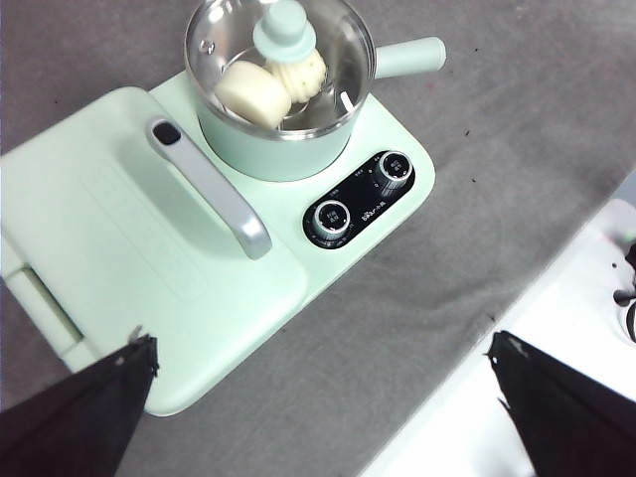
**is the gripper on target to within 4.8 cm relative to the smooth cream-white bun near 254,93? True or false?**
False.

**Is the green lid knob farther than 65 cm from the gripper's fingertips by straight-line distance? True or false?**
False.

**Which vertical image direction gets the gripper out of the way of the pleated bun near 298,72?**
Down.

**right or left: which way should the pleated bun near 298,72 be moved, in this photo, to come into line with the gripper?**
Right.

